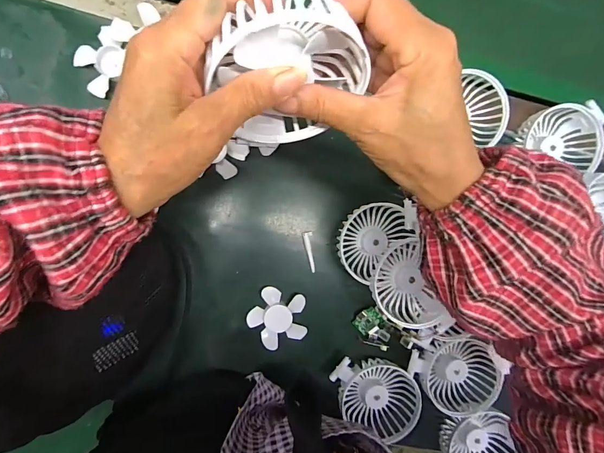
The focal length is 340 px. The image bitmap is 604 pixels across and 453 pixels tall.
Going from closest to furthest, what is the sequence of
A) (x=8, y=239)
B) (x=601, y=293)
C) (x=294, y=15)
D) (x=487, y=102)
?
(x=8, y=239) < (x=294, y=15) < (x=601, y=293) < (x=487, y=102)

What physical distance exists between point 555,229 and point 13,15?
47.9 cm

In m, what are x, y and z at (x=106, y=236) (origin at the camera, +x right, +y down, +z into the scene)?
(-0.097, 0.005, 0.162)

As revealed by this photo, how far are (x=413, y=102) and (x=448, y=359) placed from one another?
1.121 ft

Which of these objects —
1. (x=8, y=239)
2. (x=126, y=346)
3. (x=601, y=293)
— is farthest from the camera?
(x=126, y=346)

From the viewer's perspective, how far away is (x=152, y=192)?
0.162 m

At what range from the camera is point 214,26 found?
0.515ft

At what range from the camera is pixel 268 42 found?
0.173m

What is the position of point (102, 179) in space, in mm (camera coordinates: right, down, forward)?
(-91, -22, 148)

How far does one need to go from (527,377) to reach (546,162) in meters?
0.157

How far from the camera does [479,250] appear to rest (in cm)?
19.7

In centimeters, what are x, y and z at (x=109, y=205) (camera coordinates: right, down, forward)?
(-8.9, -1.0, 15.2)

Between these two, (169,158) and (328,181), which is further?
(328,181)

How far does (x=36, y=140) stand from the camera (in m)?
0.132

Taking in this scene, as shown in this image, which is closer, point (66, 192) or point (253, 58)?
point (66, 192)

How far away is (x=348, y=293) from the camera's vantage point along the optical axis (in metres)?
0.405

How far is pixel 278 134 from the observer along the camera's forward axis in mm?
231

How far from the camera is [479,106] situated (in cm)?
38.8

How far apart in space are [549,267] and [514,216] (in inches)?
2.05

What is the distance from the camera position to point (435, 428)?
0.420m

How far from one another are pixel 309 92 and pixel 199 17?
0.068 m

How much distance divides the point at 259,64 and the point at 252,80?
0.011 meters
